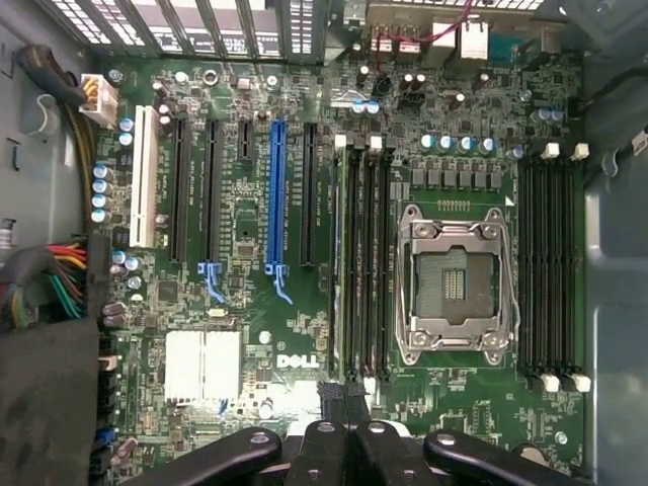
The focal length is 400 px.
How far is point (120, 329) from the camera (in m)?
0.249
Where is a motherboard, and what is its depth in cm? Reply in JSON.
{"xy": [342, 222], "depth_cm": 23.1}
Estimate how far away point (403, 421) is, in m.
0.256
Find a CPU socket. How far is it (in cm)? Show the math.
Location: (456, 296)
Edges: (457, 221), (457, 349)
Span in pixels = 349 - 221 = 128 px
Physical span ~ 8.3 cm
Distance = focal length * physical span / span in pixels = 400 * 8.3 / 128 = 25.9 cm
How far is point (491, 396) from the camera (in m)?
0.260
